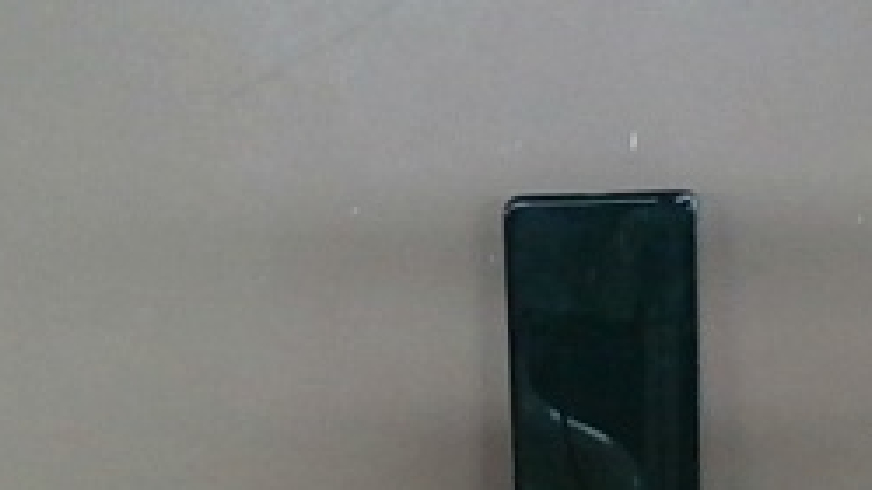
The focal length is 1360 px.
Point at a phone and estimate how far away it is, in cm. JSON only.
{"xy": [604, 267], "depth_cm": 50.6}
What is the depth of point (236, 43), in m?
0.506
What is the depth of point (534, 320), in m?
0.510
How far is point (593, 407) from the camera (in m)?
0.515
